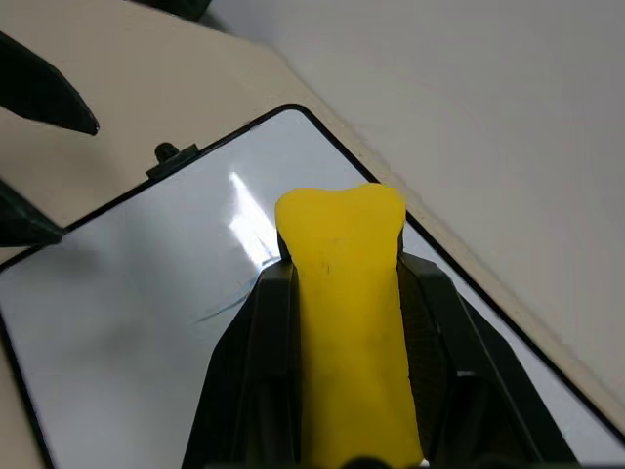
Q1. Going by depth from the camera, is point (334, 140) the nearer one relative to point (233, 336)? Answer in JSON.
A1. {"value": false}

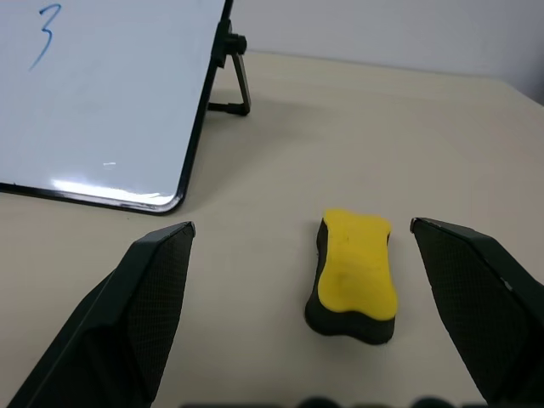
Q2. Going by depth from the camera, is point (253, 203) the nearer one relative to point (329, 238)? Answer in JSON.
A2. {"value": false}

